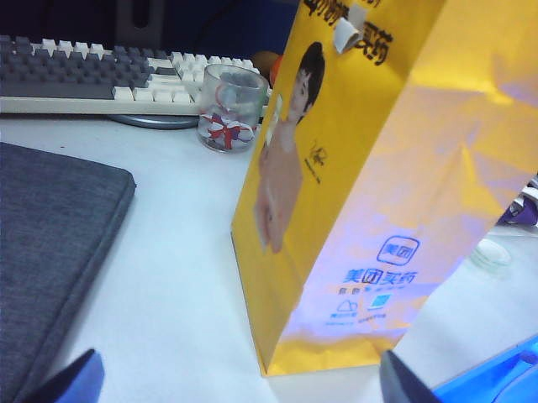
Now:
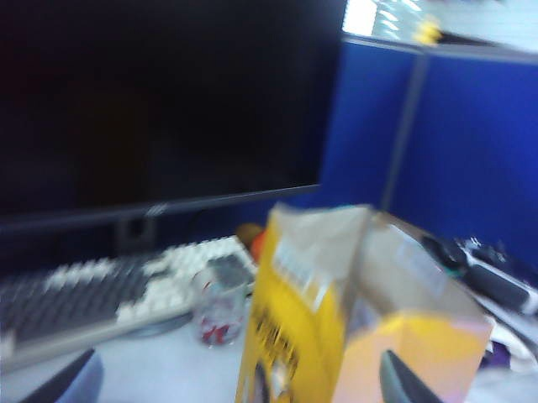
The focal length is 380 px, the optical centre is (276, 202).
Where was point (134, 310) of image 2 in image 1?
[135, 92]
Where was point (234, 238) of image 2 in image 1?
[250, 62]
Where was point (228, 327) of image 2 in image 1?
[240, 129]
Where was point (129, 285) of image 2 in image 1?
[130, 70]
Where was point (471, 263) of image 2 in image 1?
hidden
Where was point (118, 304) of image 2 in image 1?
[116, 83]
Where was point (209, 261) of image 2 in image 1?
[223, 74]
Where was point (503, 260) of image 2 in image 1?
out of view
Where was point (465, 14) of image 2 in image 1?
out of view
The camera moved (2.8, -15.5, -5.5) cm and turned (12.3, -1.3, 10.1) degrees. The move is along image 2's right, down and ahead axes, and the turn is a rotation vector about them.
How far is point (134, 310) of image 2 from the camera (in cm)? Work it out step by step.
In image 1: (135, 92)
Lens distortion: small
With the camera's turn undone = (135, 92) rotated by (-12.3, 1.3, -10.1) degrees = (139, 201)
Disparity in y = 201 − 310 = -109 px
Pixels from centre = 201 − 202 = -1 px
Depth = (focal length × move down − pixels from centre × move ahead) / disparity = (380 × (-15.5) − (-1) × (-5.5)) / (-109) = (-5890 − 5.5) / (-109) = -5895.5 / (-109) = 54.1 cm
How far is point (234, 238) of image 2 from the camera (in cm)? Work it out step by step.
In image 1: (250, 62)
Lens distortion: small
With the camera's turn undone = (250, 62) rotated by (-12.3, 1.3, -10.1) degrees = (244, 154)
Disparity in y = 154 − 238 = -84 px
Pixels from centre = 154 − 202 = -48 px
Depth = (focal length × move down − pixels from centre × move ahead) / disparity = (380 × (-15.5) − (-48) × (-5.5)) / (-84) = (-5890 − 264) / (-84) = -6154 / (-84) = 73.3 cm
